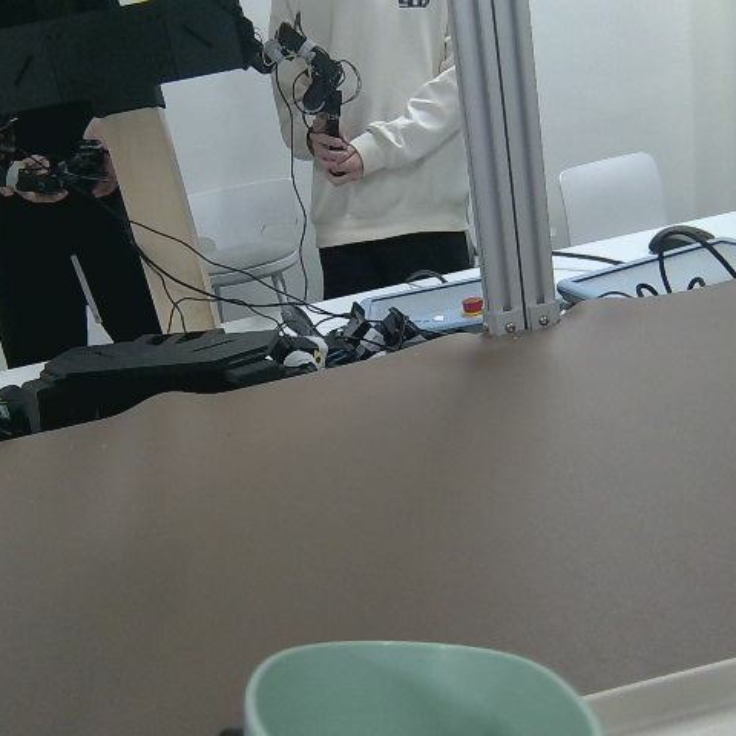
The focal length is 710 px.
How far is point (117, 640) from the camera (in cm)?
36.4
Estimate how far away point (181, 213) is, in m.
1.21
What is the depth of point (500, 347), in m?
0.65
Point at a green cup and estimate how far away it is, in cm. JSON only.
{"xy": [338, 689], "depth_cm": 20.3}
